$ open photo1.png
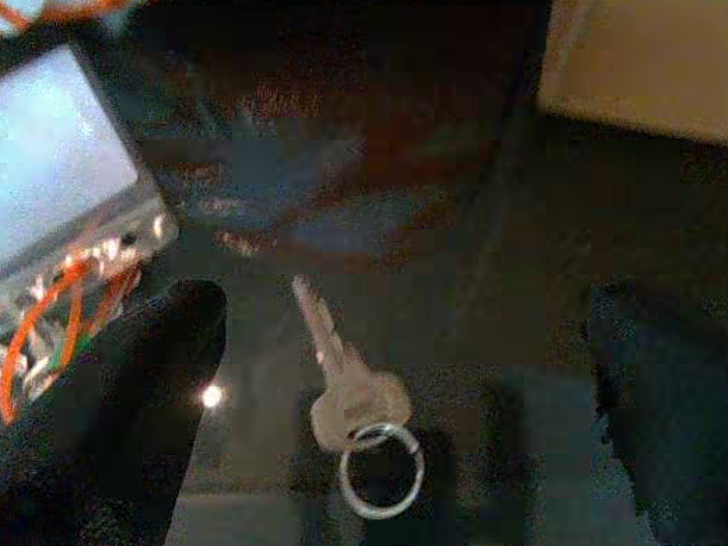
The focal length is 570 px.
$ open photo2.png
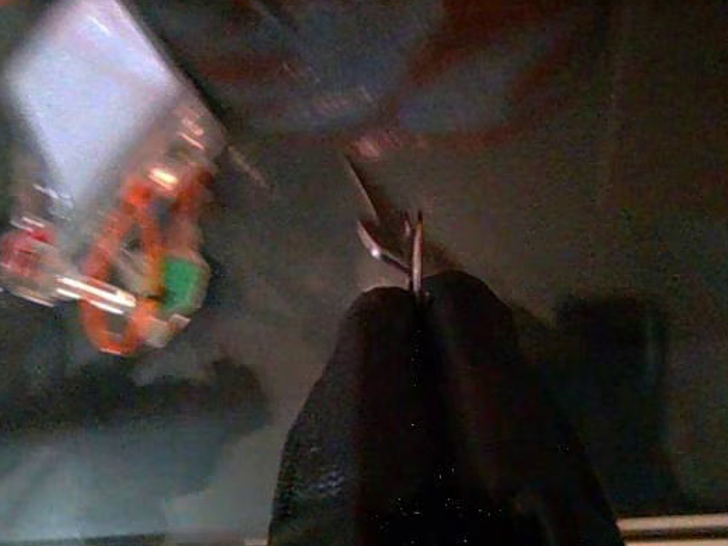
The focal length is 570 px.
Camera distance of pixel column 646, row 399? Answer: Maybe 11.2cm.
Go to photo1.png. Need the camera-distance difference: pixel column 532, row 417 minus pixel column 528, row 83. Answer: Depth difference is -3.0cm.
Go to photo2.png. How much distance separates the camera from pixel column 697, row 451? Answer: 10.8cm, roughly.
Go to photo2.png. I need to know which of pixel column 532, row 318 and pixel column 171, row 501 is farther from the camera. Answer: Pixel column 171, row 501 is the farther one.
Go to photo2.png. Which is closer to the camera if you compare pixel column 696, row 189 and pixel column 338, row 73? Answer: Pixel column 696, row 189.
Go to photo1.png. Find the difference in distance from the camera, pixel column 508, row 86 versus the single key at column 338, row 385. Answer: 2.5cm.
